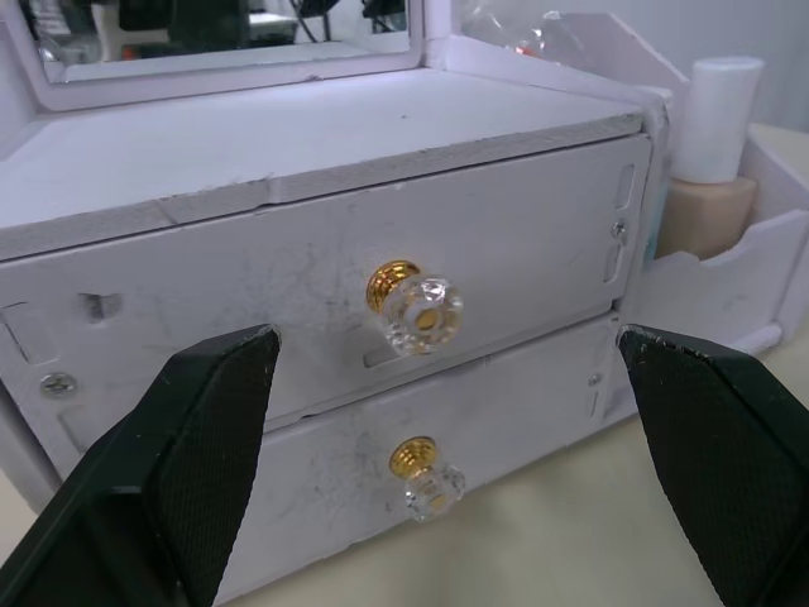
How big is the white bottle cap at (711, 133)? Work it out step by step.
Actual size ~ 5.2 cm
Edge pixels: (700, 182), (731, 56)
Size in pixels = sqrt((731 - 700)**2 + (182 - 56)**2) = 130 px
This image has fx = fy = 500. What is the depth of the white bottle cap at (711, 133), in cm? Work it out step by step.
Distance from the camera = focal length * actual size / size in pixels = 500 * 5.2 / 130 = 20.0 cm
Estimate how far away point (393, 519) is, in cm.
14.7
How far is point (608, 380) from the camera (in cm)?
15.9
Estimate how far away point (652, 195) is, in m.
0.13
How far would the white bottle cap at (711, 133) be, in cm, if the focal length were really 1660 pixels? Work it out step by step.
Distance from the camera = focal length * actual size / size in pixels = 1660 * 5.2 / 130 = 66.4 cm
